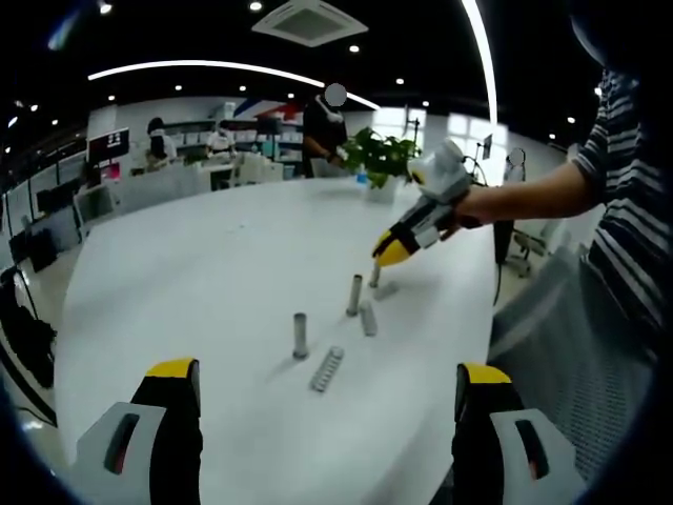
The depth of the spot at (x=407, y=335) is 10.3in.
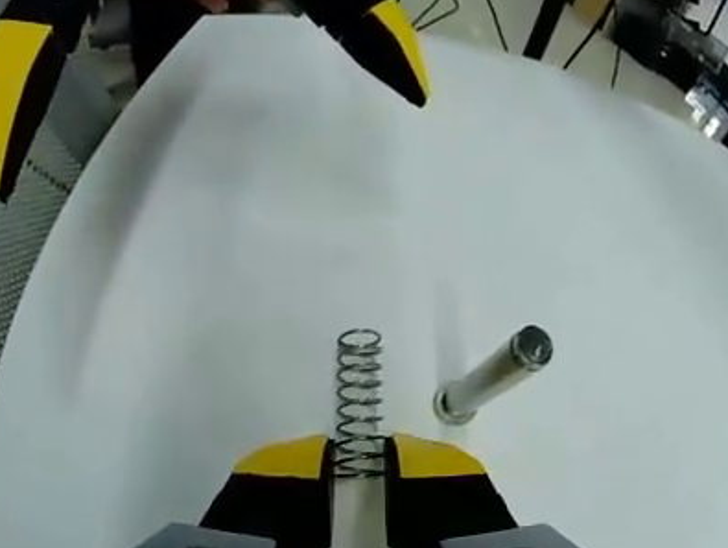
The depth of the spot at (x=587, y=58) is 107.0in.
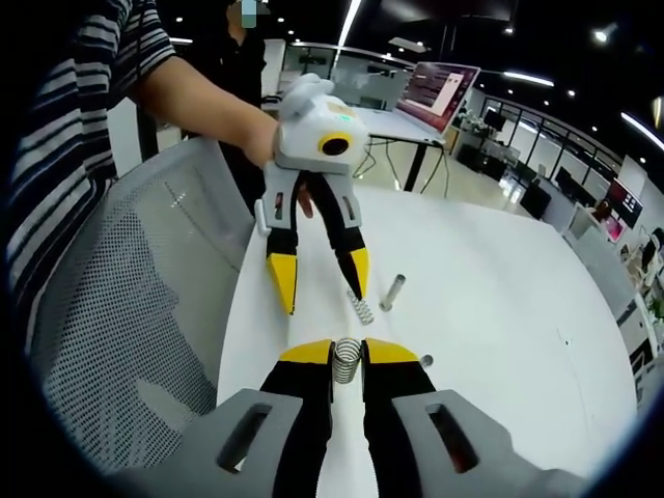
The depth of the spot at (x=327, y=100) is 6.0in.
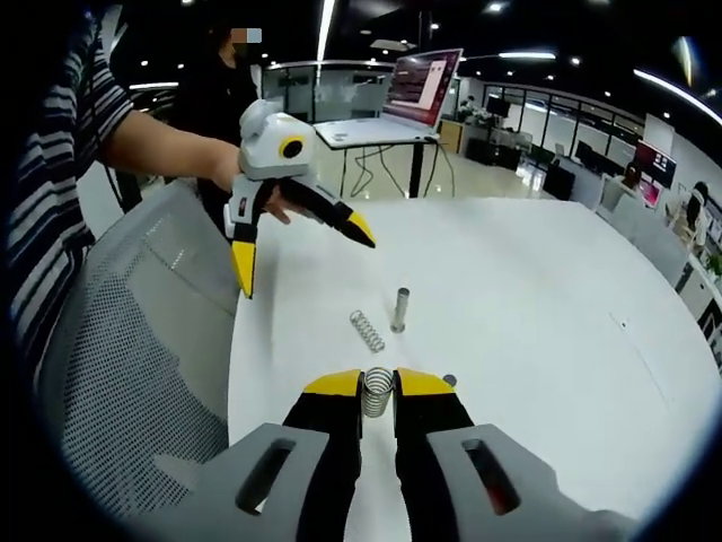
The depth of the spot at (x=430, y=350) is 9.5in.
